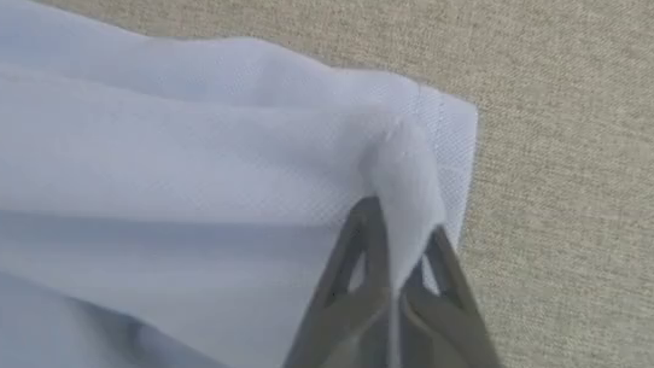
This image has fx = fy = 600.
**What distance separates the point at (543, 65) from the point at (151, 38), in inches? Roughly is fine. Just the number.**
5

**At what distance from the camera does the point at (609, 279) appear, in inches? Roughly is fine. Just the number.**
7

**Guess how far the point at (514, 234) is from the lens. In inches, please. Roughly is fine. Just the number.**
7

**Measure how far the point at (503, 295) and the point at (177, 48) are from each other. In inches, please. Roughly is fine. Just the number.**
4

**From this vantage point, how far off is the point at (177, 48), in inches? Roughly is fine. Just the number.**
6

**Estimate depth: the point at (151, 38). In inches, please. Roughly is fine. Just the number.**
7

